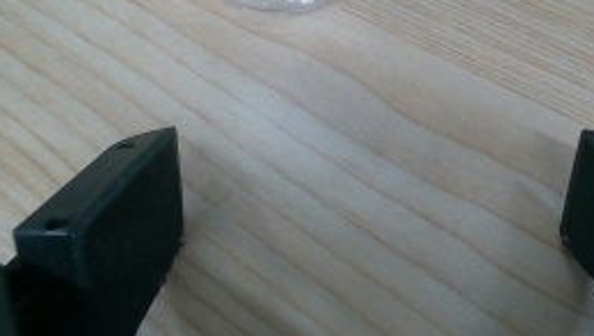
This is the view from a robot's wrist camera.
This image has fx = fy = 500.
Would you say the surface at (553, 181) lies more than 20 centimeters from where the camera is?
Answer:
No.
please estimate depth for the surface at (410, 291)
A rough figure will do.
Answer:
10 centimeters.
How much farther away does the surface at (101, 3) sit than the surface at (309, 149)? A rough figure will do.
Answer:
2 centimeters.
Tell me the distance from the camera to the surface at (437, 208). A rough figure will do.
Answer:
10 centimeters.
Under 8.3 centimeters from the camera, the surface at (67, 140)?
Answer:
No.
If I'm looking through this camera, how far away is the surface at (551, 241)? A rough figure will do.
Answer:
10 centimeters.
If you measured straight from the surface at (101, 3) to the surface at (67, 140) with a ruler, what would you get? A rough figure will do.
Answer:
4 centimeters.
